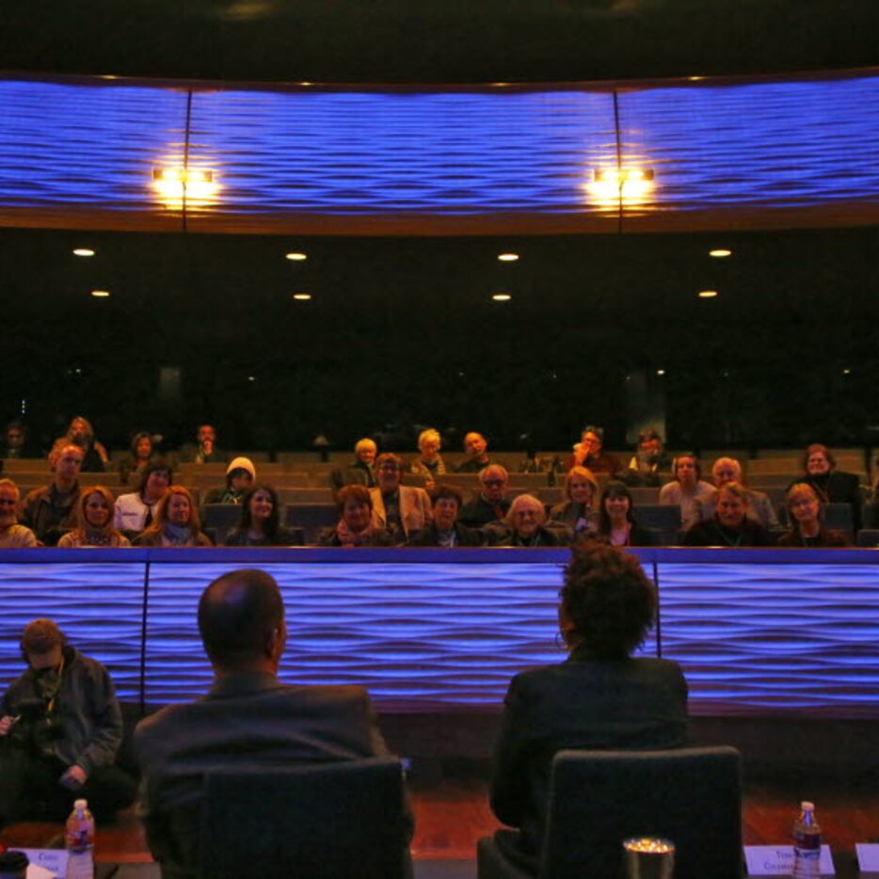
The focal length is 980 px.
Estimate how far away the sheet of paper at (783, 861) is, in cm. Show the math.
Edges: (745, 862), (833, 861)
Real size ≈ 23.1 cm
Size in pixels = sqrt((833 - 745)^2 + (862 - 861)^2) = 88 px
Distance = focal length * real size / size in pixels = 980 * 23.1 / 88 = 257.2 cm
